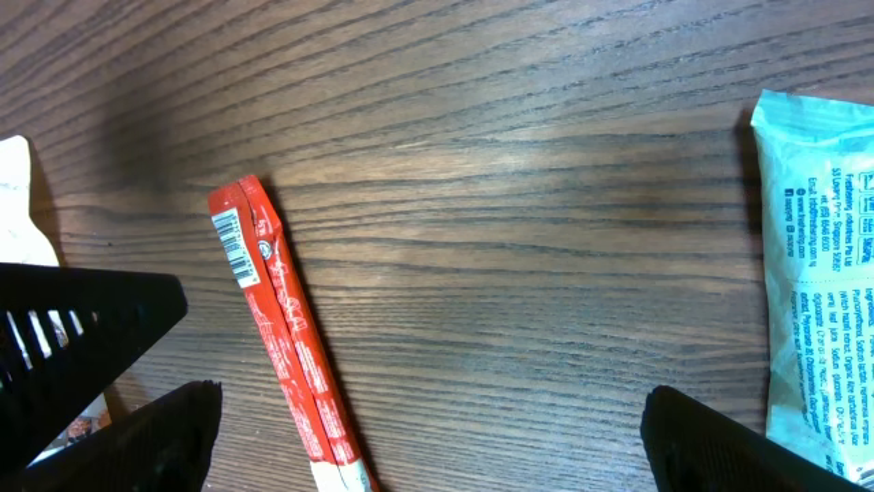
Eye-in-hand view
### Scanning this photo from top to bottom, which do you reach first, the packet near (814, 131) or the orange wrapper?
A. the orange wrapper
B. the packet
B

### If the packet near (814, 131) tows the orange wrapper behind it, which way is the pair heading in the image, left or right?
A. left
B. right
B

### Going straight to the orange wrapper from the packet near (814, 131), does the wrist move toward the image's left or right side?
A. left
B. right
A

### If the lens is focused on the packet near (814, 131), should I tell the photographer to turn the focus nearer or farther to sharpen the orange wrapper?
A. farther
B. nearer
A

